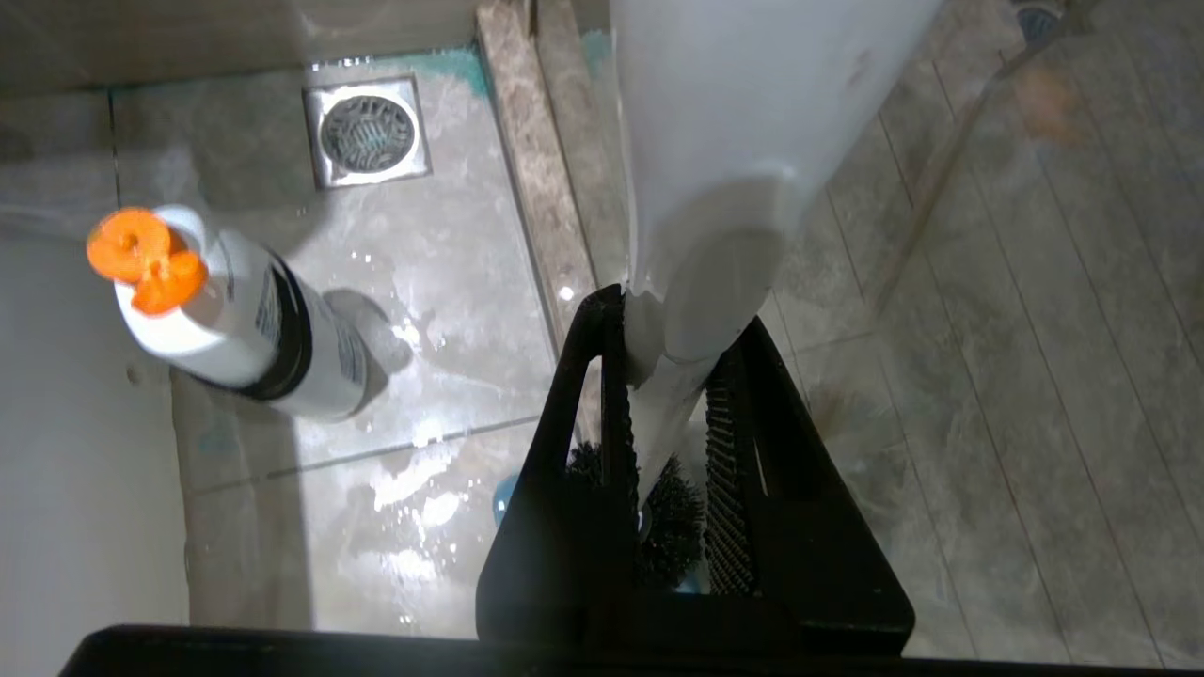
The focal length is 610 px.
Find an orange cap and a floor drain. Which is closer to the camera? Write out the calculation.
Orange cap: pixel (139, 255), depth ≈ 24.6 cm
Floor drain: pixel (365, 125), depth ≈ 55.2 cm
Compare the depths: 24.6 < 55.2
Closer: orange cap
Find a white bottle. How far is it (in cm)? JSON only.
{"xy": [257, 337], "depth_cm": 30.4}
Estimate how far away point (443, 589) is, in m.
0.474
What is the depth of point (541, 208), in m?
0.503
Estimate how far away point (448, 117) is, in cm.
56.4
